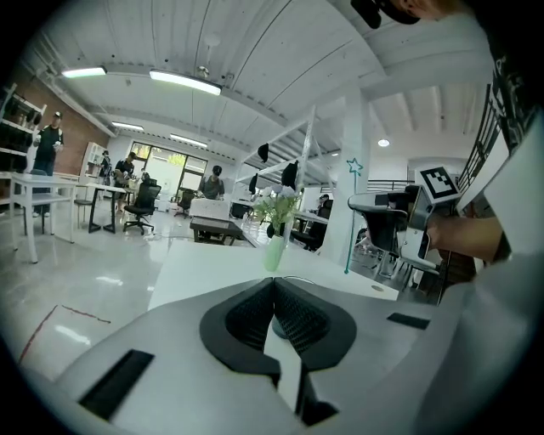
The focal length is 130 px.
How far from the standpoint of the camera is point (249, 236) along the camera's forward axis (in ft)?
5.13

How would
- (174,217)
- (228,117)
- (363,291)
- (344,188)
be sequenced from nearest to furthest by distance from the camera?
(363,291) → (344,188) → (228,117) → (174,217)

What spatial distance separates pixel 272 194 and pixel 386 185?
780.4 cm

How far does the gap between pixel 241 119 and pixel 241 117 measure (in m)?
0.08

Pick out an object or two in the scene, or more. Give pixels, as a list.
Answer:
- stick [352, 234]

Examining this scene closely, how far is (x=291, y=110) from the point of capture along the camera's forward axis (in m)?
2.23

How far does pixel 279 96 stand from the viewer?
6.298 feet

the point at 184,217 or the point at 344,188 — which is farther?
the point at 184,217

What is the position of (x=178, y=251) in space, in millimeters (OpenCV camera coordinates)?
(-343, 132, 407)

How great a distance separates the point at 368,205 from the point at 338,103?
2329 mm

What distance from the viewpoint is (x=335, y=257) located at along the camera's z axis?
1.09 meters

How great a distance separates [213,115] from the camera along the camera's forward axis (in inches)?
109.73

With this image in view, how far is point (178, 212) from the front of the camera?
4.93 metres

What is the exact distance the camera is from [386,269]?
2.21 m

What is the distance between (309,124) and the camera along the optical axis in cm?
101.2

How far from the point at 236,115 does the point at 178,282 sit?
3.78 m

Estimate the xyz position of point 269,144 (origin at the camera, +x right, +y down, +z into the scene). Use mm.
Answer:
(-31, -1016, 1696)

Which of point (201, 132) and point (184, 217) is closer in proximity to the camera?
point (201, 132)
